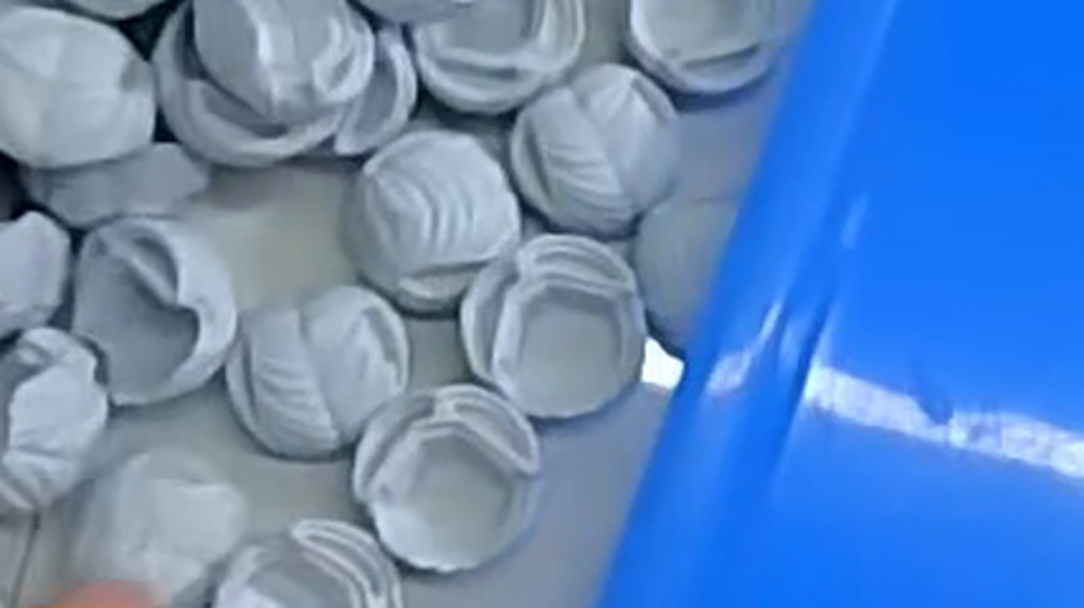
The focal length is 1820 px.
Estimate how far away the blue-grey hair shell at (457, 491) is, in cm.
24.3
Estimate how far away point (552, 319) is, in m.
0.241
